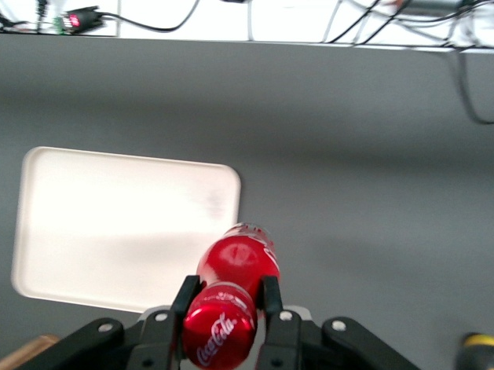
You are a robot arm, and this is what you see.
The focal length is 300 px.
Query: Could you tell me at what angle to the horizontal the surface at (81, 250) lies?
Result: about 0°
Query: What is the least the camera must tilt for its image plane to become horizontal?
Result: about 3°
